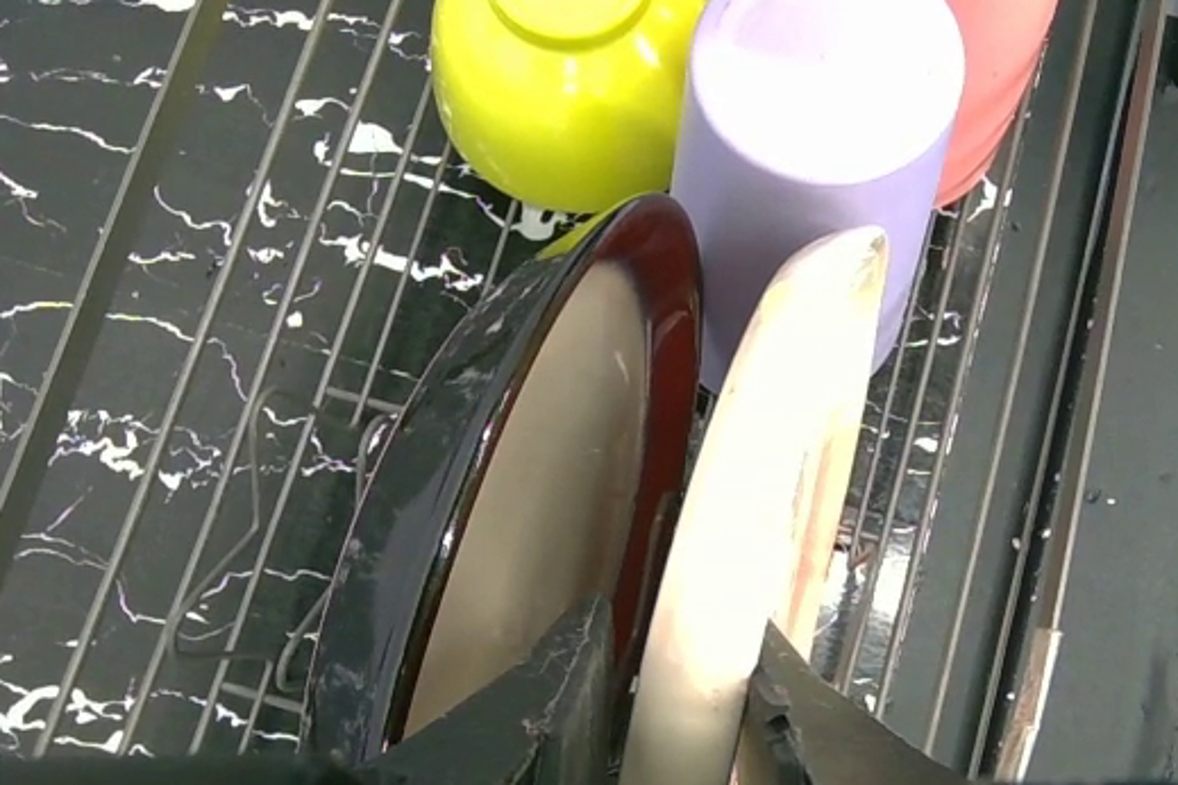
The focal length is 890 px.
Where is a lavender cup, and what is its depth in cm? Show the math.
Location: (825, 87)
Endpoints: (678, 154), (936, 193)
Size in the image = sqrt((936 - 678)**2 + (193 - 154)**2) = 261 px
Physical size ~ 6.1 cm
Distance = focal length * physical size / size in the image = 890 * 6.1 / 261 = 20.8 cm
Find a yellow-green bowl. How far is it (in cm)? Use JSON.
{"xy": [561, 53], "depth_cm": 27.6}
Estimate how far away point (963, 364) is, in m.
0.340
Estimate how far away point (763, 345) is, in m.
0.133
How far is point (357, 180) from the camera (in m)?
0.351
